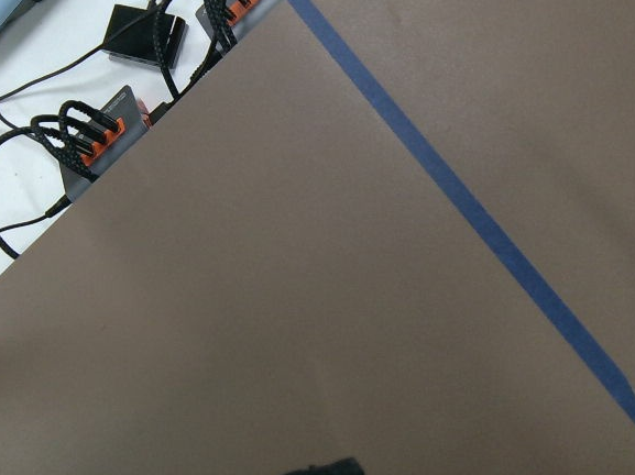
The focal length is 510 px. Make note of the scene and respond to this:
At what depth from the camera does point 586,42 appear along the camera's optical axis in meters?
0.244

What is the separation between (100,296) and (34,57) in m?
0.302

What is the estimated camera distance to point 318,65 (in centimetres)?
28.4

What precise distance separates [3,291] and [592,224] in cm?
35.9

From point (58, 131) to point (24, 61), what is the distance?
0.158 meters

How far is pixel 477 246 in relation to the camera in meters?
0.252

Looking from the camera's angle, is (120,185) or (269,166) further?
(120,185)

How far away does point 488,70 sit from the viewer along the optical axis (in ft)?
0.841

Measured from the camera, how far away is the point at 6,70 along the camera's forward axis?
1.626ft

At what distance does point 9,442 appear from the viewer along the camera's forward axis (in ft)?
1.086

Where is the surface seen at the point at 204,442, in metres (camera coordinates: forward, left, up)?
(0.288, 0.064, -0.117)

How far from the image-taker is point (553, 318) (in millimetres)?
239

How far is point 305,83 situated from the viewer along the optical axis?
11.25 inches

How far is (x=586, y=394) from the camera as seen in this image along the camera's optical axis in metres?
0.233

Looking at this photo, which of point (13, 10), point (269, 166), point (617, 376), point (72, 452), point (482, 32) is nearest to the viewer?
point (617, 376)

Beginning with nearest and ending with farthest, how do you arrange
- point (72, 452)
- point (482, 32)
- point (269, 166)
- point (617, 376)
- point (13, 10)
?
point (617, 376)
point (482, 32)
point (269, 166)
point (72, 452)
point (13, 10)

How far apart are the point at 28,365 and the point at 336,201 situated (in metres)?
0.233

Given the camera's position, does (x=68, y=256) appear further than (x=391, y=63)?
Yes

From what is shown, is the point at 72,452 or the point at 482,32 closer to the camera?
the point at 482,32

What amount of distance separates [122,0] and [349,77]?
29.2 cm

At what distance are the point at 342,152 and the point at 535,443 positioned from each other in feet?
0.561

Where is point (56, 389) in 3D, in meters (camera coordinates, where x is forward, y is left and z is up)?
(0.323, 0.167, -0.098)

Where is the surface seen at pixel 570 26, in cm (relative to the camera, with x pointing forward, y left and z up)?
(24.6, -12.2, 10.1)
